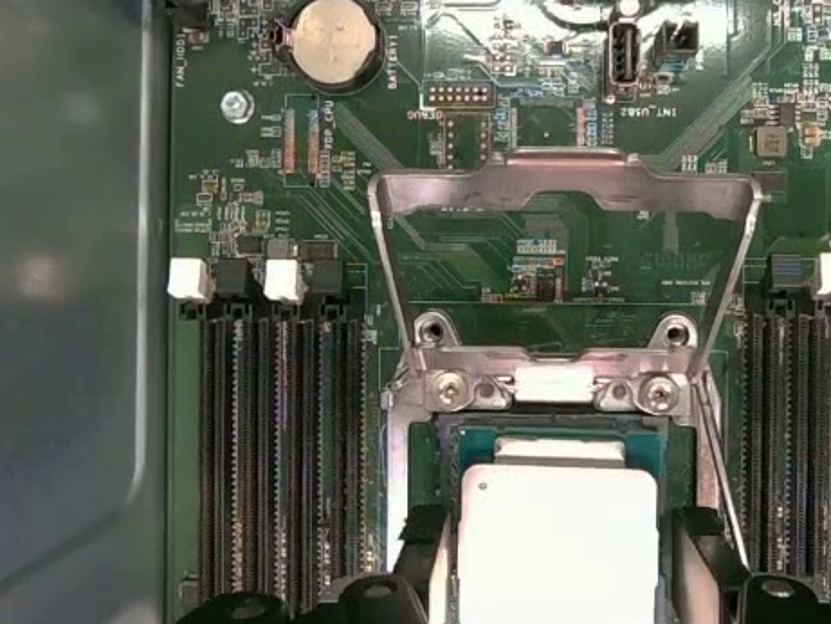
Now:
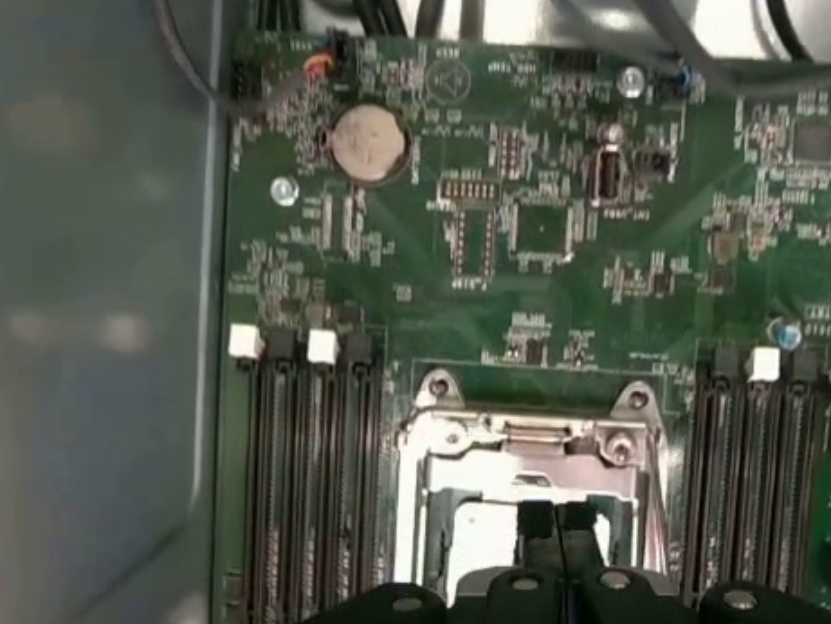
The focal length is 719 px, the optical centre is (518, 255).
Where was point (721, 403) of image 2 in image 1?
[780, 335]
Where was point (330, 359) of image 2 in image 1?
[294, 296]
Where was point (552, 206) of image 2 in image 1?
[558, 106]
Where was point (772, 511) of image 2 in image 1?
out of view
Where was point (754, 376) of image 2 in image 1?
[822, 289]
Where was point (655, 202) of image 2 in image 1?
[682, 96]
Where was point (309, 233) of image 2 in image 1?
[268, 156]
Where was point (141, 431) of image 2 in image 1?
[52, 385]
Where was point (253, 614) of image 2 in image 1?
out of view
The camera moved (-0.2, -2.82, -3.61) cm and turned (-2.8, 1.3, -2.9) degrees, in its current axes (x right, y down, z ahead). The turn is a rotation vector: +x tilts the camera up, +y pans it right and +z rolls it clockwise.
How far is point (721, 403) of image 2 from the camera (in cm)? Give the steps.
Same point in image 1: (780, 335)
Lens distortion: small
Corrected for the turn = (780, 335) rotated by (2.8, -1.3, 2.9) degrees = (757, 312)
Shift in y = 312 - 403 = -91 px
Pixels from centre = 312 - 255 = 57 px
Depth = (focal length * move down - pixels from centre * move ahead) / shift = (719 * (-2.82) - 57 * (-3.61)) / (-91) = (-2027.58 - (-205.77)) / (-91) = -1821.81 / (-91) = 20.0 cm
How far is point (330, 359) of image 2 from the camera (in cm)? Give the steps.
Same point in image 1: (294, 296)
Lens distortion: small
Corrected for the turn = (294, 296) rotated by (2.8, -1.3, 2.9) degrees = (275, 249)
Shift in y = 249 - 359 = -110 px
Pixels from centre = 249 - 255 = -6 px
Depth = (focal length * move down - pixels from centre * move ahead) / shift = (719 * (-2.82) - (-6) * (-3.61)) / (-110) = (-2027.58 - 21.66) / (-110) = -2049.24 / (-110) = 18.6 cm
